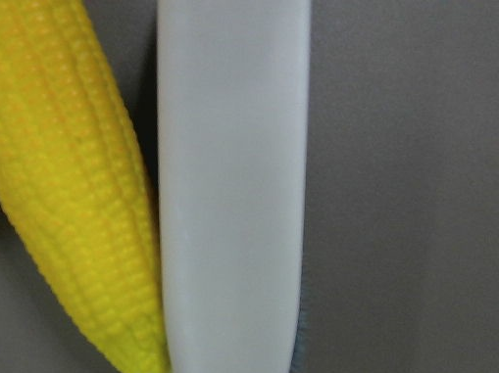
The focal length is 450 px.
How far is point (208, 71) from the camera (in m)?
0.11
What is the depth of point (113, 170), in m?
0.13
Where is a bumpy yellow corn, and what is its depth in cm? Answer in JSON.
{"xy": [29, 82], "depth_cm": 12.1}
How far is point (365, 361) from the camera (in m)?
0.17
